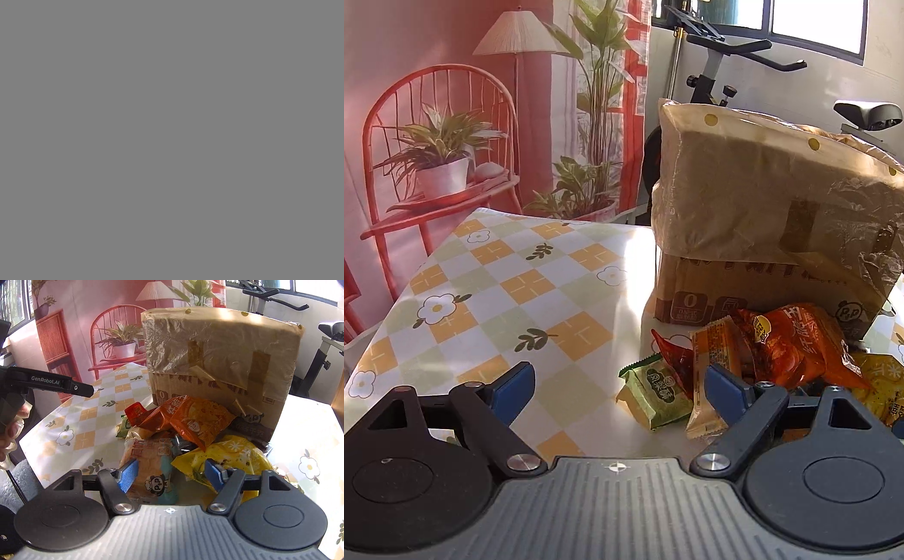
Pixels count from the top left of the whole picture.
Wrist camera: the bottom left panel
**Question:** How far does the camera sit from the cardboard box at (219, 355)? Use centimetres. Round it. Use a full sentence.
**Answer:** The distance from the camera to the cardboard box at (219, 355) is 23 centimetres.

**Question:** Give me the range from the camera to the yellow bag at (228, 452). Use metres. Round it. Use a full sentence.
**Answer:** The z-distance from the camera to the yellow bag at (228, 452) is 0.18 metres.

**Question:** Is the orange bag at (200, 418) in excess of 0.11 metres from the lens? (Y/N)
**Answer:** Y

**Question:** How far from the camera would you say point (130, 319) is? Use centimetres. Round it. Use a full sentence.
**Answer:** Seen from the camera, point (130, 319) lies at a depth of 76 centimetres.

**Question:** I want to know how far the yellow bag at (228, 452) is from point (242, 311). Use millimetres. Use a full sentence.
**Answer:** Point (242, 311) lies at a distance from the yellow bag at (228, 452) of about 192 millimetres.

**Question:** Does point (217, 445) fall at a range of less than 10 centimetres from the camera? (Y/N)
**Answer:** N

